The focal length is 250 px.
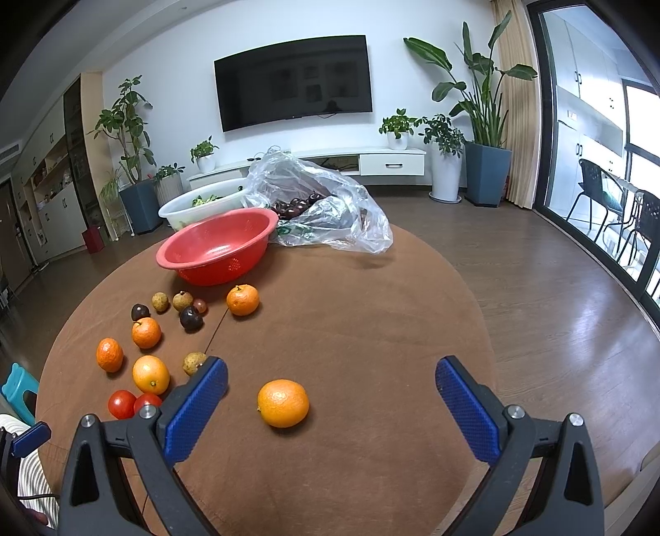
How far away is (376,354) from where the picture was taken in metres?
0.22

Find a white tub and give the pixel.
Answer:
[198,202]

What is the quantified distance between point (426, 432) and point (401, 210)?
183.5 cm

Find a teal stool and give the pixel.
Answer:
(19, 392)

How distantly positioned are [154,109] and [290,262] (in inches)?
108.35

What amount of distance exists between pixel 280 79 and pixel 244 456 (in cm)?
240.0

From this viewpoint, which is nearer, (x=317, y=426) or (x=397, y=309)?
(x=317, y=426)

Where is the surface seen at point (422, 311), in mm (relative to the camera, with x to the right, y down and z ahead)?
(97, 27, 257)

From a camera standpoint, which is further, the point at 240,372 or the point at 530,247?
the point at 530,247

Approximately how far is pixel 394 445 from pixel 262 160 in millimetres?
477

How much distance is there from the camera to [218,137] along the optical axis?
1892 millimetres

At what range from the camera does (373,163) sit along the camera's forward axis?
5.850 feet

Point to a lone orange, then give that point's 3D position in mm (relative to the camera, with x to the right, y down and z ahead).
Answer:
(284,403), at (-32, 79, 155)

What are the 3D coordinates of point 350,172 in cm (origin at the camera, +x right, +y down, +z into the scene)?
(16.2, -93.2, 192.3)

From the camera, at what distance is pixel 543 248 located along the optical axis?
1.28 metres

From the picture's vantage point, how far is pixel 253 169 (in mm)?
430

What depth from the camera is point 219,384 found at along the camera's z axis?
0.10 metres

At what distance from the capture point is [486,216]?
66.17 inches

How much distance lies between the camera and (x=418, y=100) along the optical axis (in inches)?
65.90

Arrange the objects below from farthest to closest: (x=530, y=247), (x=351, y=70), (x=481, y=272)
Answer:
(x=351, y=70) > (x=530, y=247) > (x=481, y=272)

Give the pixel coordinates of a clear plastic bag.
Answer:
(326,206)
